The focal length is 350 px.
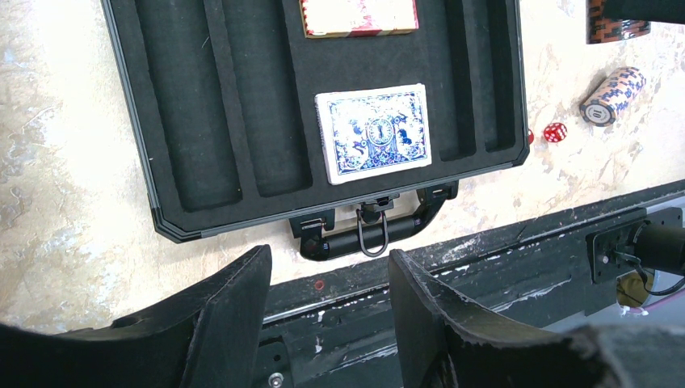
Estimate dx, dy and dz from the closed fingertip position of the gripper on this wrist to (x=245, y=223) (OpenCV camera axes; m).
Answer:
(-0.065, -0.005, 0.100)

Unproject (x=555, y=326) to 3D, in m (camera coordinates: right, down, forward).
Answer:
(0.271, 0.170, 0.449)

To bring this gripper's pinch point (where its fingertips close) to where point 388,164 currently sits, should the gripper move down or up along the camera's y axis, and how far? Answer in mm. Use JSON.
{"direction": "up", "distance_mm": 49}

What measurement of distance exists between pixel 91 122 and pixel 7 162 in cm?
5.8

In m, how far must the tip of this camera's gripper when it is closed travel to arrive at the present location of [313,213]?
0.125

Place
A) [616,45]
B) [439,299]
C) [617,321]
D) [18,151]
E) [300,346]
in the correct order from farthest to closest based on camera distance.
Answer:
[617,321]
[616,45]
[300,346]
[18,151]
[439,299]

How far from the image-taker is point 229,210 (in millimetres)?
243

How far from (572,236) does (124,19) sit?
519mm

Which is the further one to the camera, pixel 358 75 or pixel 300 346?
pixel 300 346

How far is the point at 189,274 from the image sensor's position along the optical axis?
0.949 ft

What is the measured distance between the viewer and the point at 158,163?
225mm

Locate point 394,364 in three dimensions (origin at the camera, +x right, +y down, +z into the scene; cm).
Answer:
(5.0, 17.7, 36.3)

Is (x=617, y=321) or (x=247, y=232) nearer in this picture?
(x=247, y=232)

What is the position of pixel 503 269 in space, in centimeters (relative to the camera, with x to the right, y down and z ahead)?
(18.6, 8.8, 41.3)

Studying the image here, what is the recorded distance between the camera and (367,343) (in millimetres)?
352

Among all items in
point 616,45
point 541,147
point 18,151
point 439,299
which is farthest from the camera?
point 616,45

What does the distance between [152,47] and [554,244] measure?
47.7cm

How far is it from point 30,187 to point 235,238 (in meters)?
0.146

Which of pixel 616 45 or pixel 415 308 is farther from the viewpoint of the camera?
pixel 616 45

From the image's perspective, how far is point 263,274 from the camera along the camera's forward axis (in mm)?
133

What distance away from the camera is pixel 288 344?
12.75 inches

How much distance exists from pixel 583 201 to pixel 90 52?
1.818 ft

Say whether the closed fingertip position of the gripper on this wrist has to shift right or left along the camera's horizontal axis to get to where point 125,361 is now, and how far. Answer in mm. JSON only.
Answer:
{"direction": "left", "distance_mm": 24}

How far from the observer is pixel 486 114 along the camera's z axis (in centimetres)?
34.5

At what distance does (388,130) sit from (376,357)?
0.232 m

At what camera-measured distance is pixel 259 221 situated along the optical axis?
0.251 meters

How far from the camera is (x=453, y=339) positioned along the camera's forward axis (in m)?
0.063
